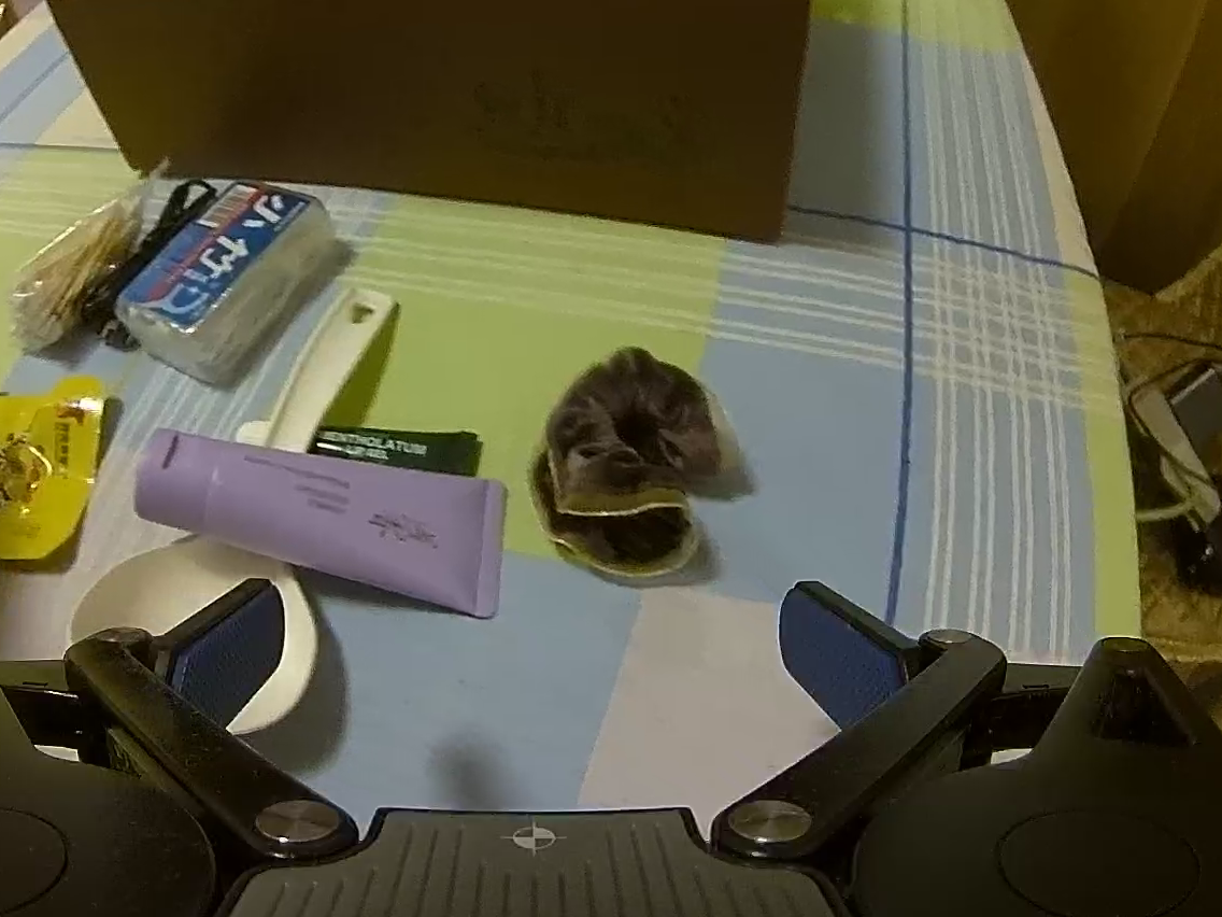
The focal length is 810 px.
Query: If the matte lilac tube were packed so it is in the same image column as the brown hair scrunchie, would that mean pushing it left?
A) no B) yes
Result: A)
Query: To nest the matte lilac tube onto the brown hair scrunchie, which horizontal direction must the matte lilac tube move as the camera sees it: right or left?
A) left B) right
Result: B)
